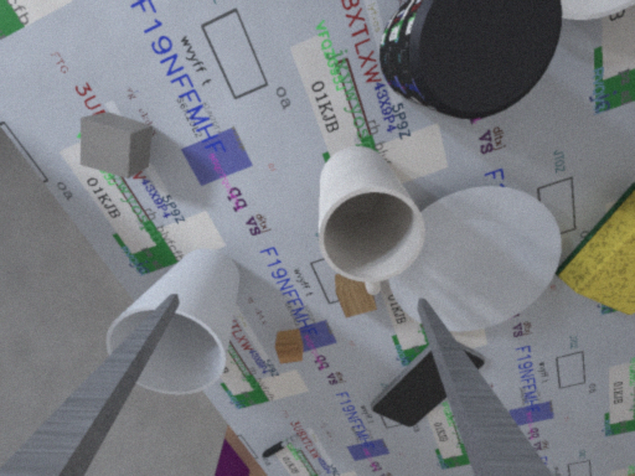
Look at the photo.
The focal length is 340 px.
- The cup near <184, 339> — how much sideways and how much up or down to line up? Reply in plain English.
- Approximately 0.119 meters to the left and 0.144 meters down.
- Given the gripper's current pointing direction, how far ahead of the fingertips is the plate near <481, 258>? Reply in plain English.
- I'd say 0.180 meters.
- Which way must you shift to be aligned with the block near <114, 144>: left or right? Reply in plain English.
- Easy: left.
